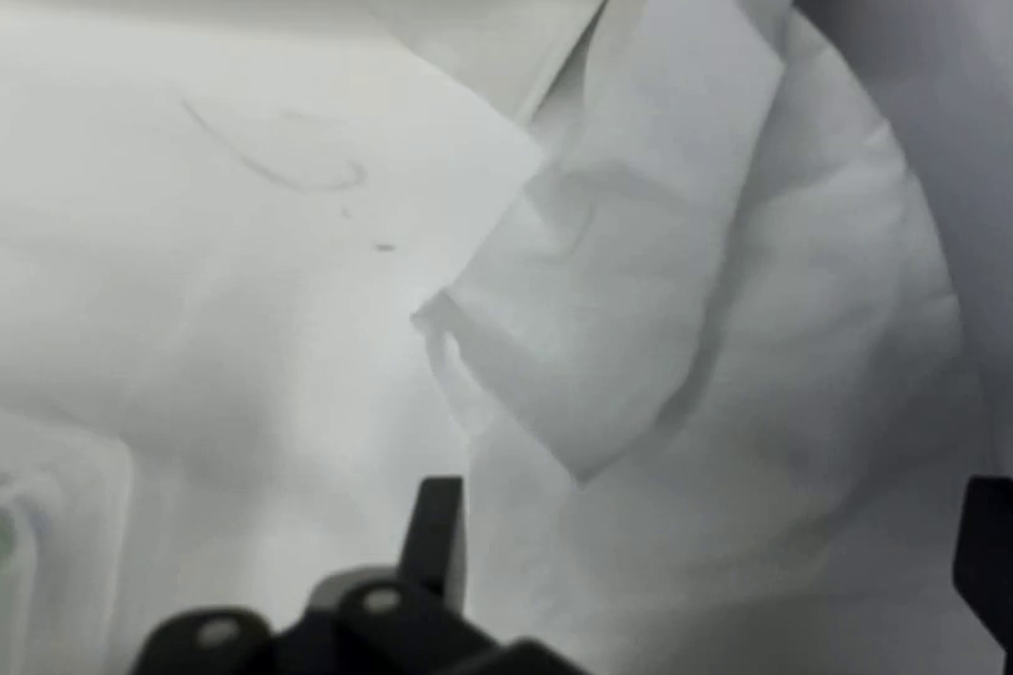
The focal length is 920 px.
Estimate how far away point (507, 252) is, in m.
0.184
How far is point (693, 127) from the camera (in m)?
0.159
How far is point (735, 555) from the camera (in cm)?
19.8
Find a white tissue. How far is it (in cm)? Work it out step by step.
Position in the image: (693, 327)
Edges: (431, 352), (959, 326)
Span in the image = √((959 − 431)² + (352 − 326)²) = 529 px
Real span ≈ 10.9 cm
Depth = focal length × real span / span in the image = 920 × 10.9 / 529 = 19.0 cm
